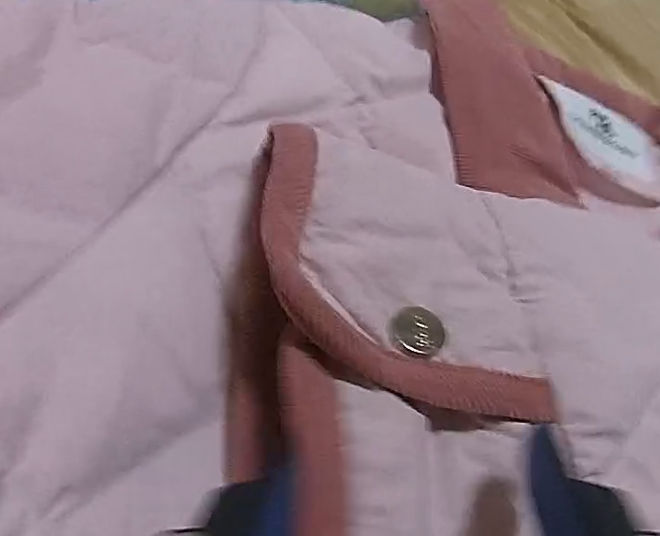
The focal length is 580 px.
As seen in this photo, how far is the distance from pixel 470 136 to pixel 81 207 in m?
0.150

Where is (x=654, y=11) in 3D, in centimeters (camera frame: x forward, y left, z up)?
(69.6, -46.5, 39.3)

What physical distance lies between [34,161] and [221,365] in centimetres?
7.7

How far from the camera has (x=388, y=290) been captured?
14.5 centimetres

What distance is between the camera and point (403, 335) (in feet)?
0.454

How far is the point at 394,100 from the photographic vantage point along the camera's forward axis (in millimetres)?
222

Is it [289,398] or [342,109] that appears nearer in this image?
[289,398]

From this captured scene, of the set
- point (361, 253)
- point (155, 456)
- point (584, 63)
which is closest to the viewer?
point (155, 456)

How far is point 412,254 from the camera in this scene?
0.502 ft

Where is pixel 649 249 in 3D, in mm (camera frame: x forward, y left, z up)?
(204, -126, 9)

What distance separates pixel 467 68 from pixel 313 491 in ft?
0.634

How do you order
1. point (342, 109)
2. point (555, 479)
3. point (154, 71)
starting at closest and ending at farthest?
1. point (555, 479)
2. point (154, 71)
3. point (342, 109)

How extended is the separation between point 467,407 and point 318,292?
0.046m

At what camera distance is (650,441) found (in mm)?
150

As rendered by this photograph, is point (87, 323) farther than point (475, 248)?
No

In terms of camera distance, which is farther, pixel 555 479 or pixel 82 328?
pixel 82 328

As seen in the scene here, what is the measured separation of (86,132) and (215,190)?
0.142ft

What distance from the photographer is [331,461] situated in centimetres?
11.8

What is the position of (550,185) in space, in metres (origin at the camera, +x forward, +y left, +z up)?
(0.230, -0.093, 0.036)

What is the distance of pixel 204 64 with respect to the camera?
0.626 feet

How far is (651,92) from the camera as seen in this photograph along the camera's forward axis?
0.453m

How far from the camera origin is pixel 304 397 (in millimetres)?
125
